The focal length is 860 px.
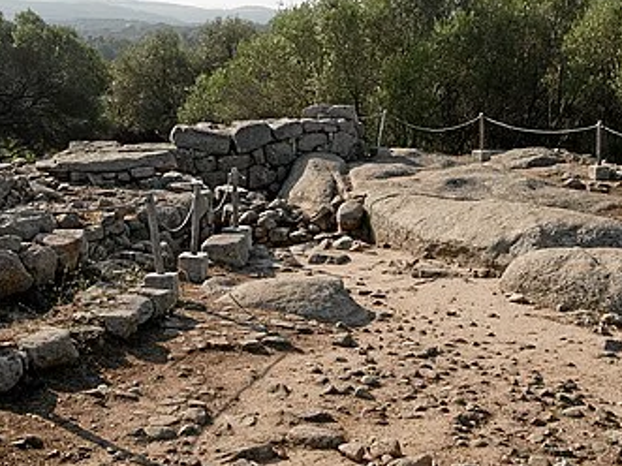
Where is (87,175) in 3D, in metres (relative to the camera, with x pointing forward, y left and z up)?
(14.42, 3.68, 0.96)

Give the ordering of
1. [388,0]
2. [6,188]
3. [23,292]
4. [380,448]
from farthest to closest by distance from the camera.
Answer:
[388,0]
[6,188]
[23,292]
[380,448]

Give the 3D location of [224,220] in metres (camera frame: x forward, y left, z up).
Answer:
(14.19, 1.40, 0.21)

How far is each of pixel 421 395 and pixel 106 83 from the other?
2967 centimetres

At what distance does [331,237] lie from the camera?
13.8 meters

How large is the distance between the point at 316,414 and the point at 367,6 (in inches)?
741

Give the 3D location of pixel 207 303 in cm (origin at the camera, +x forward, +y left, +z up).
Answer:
(971, 114, -78)

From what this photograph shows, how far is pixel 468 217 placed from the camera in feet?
41.6

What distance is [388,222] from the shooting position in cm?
1348

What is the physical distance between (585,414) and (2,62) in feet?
88.5

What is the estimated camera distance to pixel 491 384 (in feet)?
25.5

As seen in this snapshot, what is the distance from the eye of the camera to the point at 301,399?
7244 millimetres

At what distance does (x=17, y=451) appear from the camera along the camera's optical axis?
6.17 m

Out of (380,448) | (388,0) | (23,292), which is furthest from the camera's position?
(388,0)

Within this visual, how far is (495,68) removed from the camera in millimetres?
23776

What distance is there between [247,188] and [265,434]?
1060 centimetres

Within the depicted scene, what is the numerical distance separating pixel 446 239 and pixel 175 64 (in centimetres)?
2574

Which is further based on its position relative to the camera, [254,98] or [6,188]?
[254,98]

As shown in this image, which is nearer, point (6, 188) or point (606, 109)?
point (6, 188)

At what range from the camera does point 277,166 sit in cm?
1728

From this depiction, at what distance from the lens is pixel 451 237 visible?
12.4 meters

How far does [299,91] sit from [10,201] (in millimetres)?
13295
